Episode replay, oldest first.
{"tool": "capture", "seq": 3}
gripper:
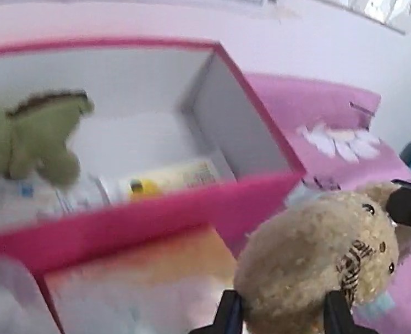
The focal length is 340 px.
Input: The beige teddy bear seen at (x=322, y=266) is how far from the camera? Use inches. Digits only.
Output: 4.0
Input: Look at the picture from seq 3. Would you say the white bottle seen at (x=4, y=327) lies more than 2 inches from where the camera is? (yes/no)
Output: Yes
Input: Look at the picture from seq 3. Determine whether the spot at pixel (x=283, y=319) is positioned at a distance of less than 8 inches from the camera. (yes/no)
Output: Yes
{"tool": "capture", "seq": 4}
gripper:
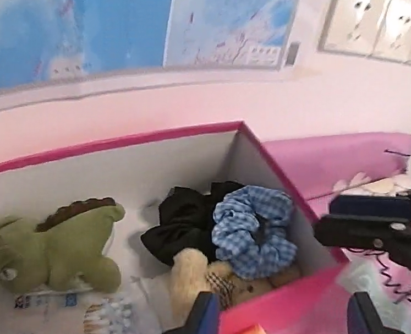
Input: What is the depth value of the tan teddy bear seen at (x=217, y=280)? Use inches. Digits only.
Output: 9.3
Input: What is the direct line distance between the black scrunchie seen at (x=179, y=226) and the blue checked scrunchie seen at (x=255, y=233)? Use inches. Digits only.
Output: 2.5
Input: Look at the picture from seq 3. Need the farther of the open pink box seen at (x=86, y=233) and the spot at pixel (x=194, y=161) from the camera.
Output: spot at pixel (x=194, y=161)
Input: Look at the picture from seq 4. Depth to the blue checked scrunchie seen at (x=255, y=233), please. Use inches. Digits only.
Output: 10.2
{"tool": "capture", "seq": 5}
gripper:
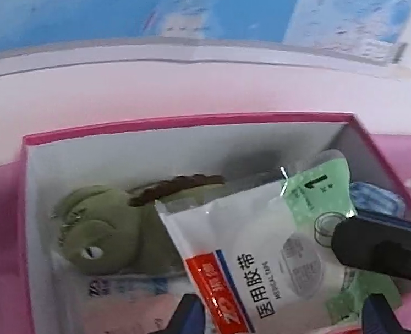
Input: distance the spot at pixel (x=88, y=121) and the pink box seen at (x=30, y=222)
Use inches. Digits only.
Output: 4.2
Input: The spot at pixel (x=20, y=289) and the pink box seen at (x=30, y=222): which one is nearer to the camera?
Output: pink box seen at (x=30, y=222)
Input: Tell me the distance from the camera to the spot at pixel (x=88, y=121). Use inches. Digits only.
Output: 10.5
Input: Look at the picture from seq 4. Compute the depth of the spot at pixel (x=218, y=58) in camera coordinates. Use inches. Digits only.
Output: 12.4
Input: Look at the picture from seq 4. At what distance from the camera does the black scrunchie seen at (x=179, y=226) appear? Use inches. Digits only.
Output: 11.0
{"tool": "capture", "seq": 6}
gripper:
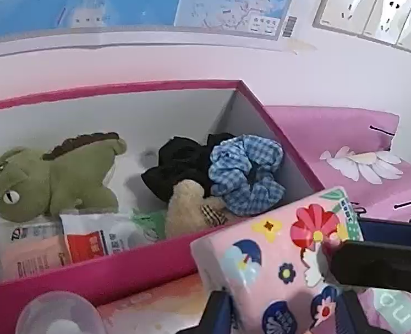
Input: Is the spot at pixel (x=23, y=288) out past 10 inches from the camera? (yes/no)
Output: No
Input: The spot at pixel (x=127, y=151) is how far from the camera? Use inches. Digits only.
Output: 13.8
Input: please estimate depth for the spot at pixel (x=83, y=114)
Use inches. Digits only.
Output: 11.7
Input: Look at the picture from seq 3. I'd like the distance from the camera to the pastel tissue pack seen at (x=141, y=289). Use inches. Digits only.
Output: 7.1
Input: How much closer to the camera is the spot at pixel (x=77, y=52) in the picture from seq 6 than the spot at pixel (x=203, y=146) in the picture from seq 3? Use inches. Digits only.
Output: 1.8
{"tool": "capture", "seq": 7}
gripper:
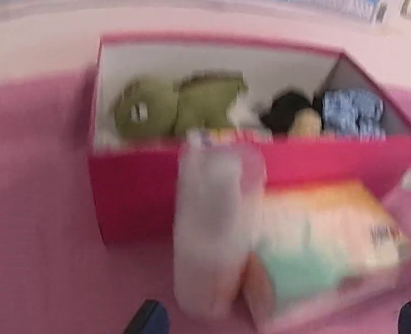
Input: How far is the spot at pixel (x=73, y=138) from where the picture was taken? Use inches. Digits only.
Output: 14.0
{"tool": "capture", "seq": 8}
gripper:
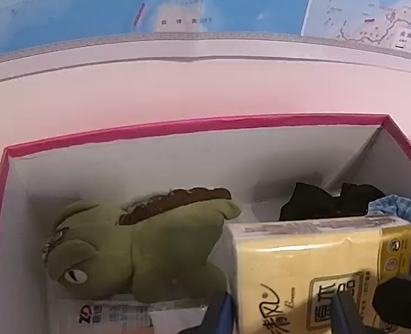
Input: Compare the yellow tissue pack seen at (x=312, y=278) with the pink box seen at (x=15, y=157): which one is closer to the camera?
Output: yellow tissue pack
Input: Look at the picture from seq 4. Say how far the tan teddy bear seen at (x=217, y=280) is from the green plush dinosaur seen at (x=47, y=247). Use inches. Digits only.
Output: 5.3
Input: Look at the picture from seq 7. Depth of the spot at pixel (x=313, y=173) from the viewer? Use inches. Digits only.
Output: 9.7
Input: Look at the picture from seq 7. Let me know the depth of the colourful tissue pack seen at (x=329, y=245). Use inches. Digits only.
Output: 7.8
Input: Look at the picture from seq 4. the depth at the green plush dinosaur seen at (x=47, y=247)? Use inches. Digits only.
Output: 9.5
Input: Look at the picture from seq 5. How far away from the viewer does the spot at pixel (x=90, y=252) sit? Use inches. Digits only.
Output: 8.3
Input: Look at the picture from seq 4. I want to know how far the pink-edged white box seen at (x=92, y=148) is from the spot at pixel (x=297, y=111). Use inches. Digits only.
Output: 9.6
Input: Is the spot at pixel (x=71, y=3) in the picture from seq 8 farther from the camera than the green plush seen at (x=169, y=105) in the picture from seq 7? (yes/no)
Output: No
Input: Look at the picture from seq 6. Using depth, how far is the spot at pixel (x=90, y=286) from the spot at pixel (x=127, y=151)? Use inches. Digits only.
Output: 7.3
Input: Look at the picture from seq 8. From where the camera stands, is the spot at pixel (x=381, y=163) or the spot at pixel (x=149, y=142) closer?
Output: spot at pixel (x=149, y=142)
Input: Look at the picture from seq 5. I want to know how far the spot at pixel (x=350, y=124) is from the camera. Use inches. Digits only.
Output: 11.5
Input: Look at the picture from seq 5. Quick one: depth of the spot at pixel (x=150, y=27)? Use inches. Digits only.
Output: 9.0
